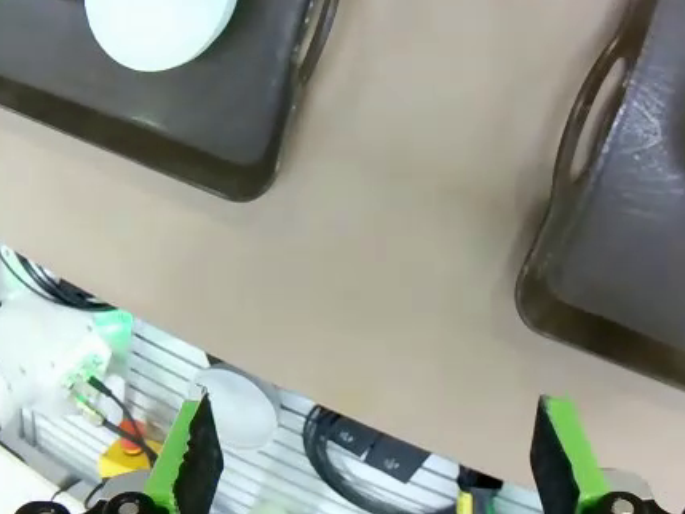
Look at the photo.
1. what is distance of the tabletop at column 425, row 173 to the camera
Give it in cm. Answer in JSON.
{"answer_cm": 38.2}
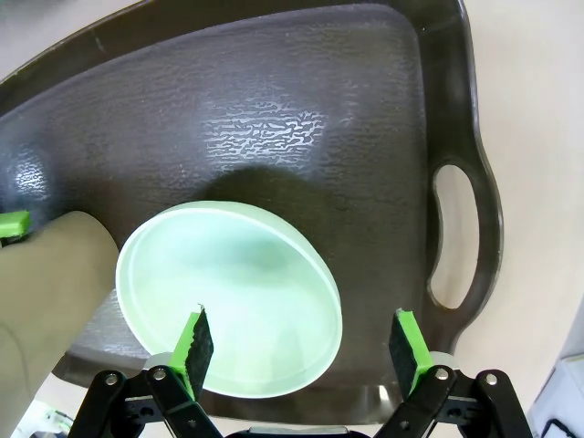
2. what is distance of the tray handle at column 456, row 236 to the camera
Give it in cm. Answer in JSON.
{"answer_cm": 17.7}
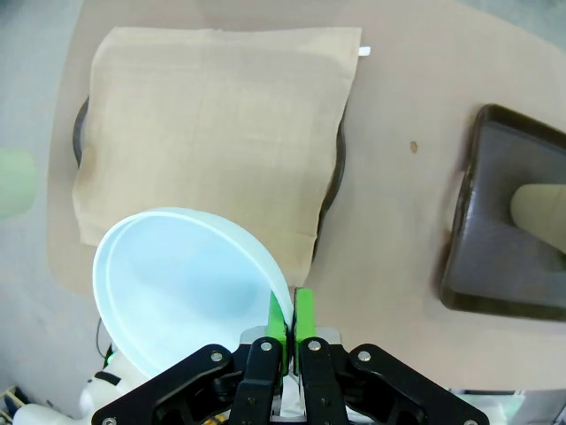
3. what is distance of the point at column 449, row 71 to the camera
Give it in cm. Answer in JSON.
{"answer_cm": 36.6}
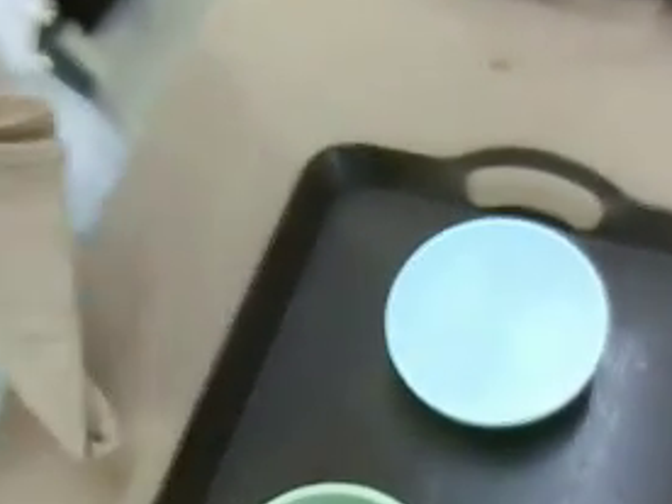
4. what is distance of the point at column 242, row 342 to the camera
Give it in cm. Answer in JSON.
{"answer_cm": 51.2}
